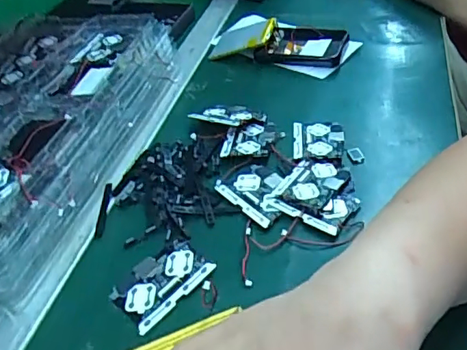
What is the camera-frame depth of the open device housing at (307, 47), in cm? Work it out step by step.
Opposite edges: (255, 49), (342, 54)
True size across the line of sight: about 10.7 cm
Size in pixels = sqrt((342 - 255)^2 + (54 - 49)^2) = 87 px
Focal length: about 520 px
Distance = focal length * true size / size in pixels = 520 * 10.7 / 87 = 64.0 cm
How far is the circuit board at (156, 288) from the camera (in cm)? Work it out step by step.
Opposite edges: (138, 334), (215, 263)
True size across the line of sight: about 7.5 cm
Size in pixels = sqrt((215 - 138)^2 + (334 - 263)^2) = 105 px
Distance = focal length * true size / size in pixels = 520 * 7.5 / 105 = 37.1 cm
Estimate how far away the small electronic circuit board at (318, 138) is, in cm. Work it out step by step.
Opposite edges: (292, 141), (344, 141)
True size across the line of sight: about 4.9 cm
Size in pixels = 344 - 292 = 52 px
Distance = focal length * true size / size in pixels = 520 * 4.9 / 52 = 49.0 cm
